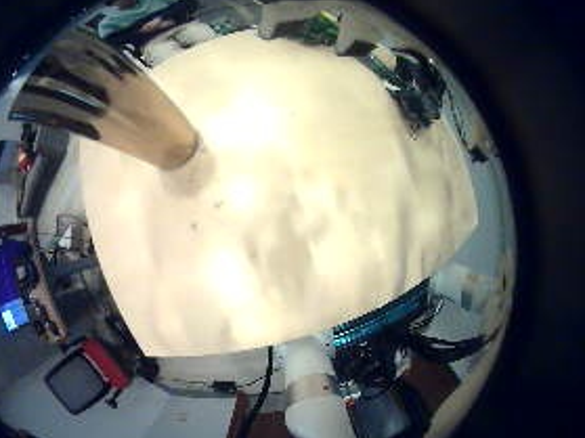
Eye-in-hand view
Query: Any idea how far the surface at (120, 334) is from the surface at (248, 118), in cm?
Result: 185.2cm
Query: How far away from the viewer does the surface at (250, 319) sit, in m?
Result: 0.245m
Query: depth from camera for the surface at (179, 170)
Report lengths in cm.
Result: 23.0cm
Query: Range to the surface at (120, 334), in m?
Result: 0.550m
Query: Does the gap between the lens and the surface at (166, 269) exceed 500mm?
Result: no
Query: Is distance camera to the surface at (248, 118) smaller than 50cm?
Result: yes
